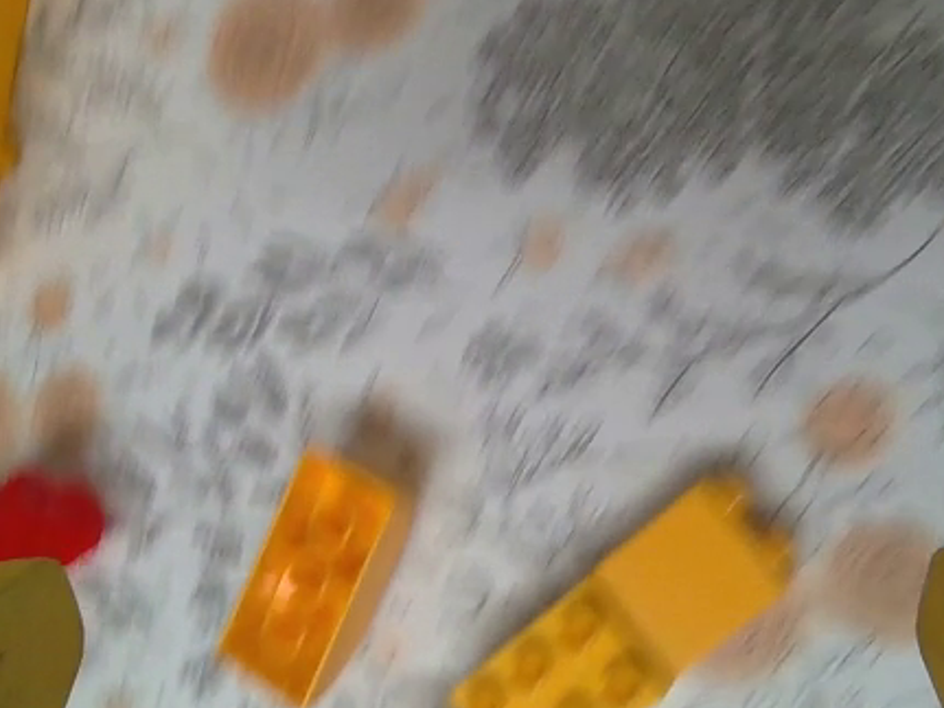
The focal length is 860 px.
Question: In a photo editor, should I drag the smooth boxy yellow brick located at (338, 535) right or left to bring it horizontally closer to the orange-yellow brick located at (693, 575)?
Answer: Right.

Question: If a spotlight sweeping sideways lit the smooth boxy yellow brick located at (338, 535) first and then the orange-yellow brick located at (693, 575), which way was it moving, left or right?
Answer: Right.

